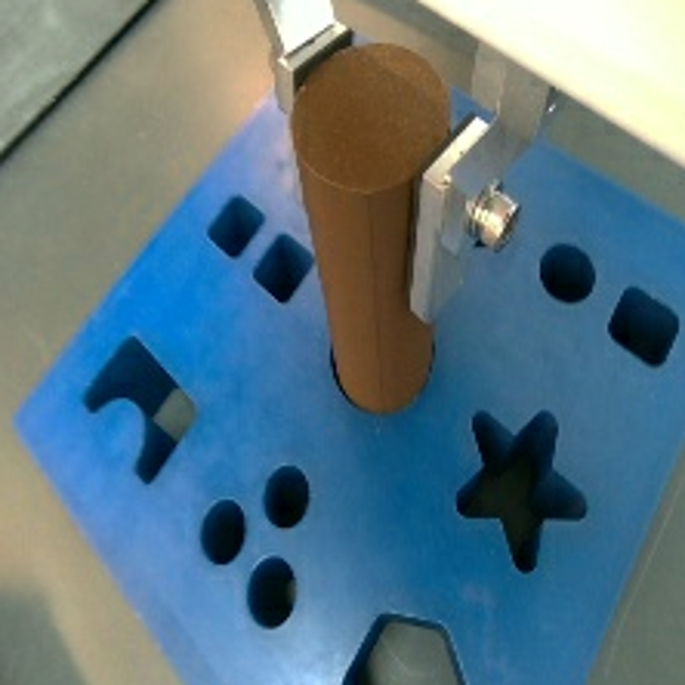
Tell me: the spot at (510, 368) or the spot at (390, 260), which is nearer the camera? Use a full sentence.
Looking at the spot at (510, 368) and the spot at (390, 260), the camera sits closer to the spot at (390, 260).
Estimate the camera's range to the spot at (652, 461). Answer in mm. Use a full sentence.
The range from the camera to the spot at (652, 461) is 174 millimetres.
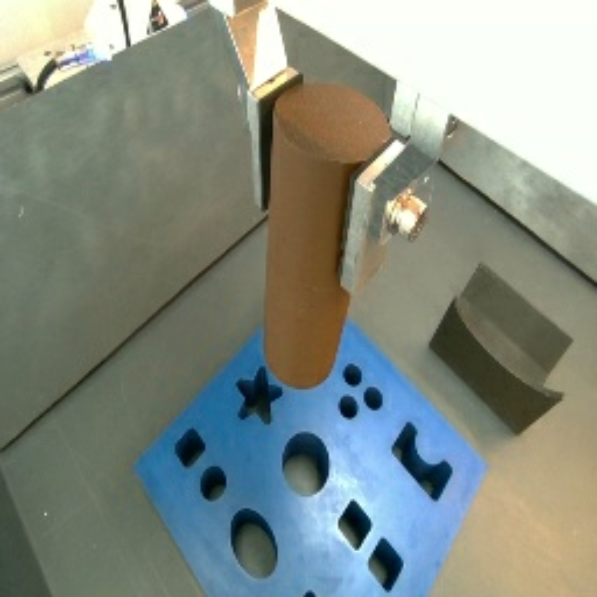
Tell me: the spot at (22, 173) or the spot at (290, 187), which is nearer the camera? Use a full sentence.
Looking at the spot at (22, 173) and the spot at (290, 187), the camera sits closer to the spot at (290, 187).
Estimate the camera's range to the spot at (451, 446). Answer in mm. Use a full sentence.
The range from the camera to the spot at (451, 446) is 343 millimetres.
